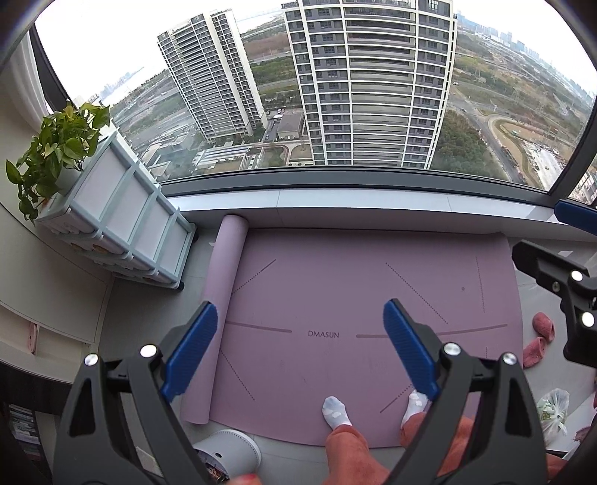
please estimate depth for the spot at <457, 228>
Report lengths in cm. Tell me briefly.
93.3 cm, roughly.
What distance separates the purple yoga mat at <335, 291> from the camera (cm)? Tell me briefly.
Estimated at 95.0 cm.
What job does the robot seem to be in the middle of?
Rolling or unrolling a mat
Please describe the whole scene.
A partly rolled purple mat lies on a pale floor beside a large window looking out on tall apartment buildings. A white storage unit with a leafy plant on top stands to the left, and a pair of pink slippers sits to the right. A person in white socks and reddish trousers is at the bottom edge, with black and blue gripper arms in front.
Roughly how far is the purple yoga mat at <335, 291> from the spot at <168, 286> in the actual scene (cm)? Tell me briefly.
Approximately 85.2 cm.
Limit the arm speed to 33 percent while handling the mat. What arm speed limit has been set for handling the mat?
33 percent
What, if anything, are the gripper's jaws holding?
Nothing that can be seen
